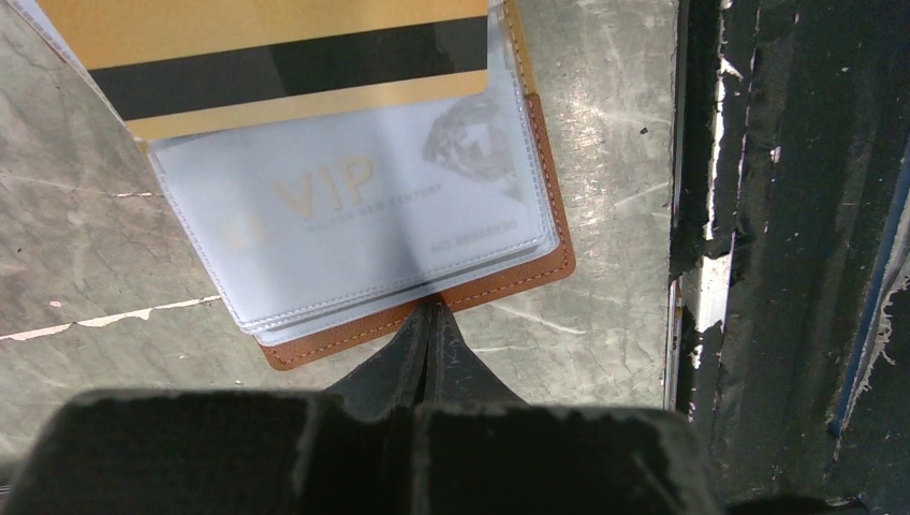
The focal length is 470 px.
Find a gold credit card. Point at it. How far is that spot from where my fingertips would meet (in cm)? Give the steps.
Where the fingertips would meet: pixel (434, 314), depth ~ 14.9 cm
Gold credit card: pixel (200, 64), depth ~ 10.3 cm
Ahead = object depth - fingertip depth = 10.3 - 14.9 = -4.6 cm
Right of the fingertips ~ -5.1 cm
Down from the fingertips ~ -6.1 cm
Distance = sqrt(ahead**2 + right**2 + down**2) = sqrt((-4.6)**2 + (-5.1)**2 + (-6.1)**2) = 9.2 cm
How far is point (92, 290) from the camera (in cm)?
14.1
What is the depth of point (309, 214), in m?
0.123
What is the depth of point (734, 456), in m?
0.194
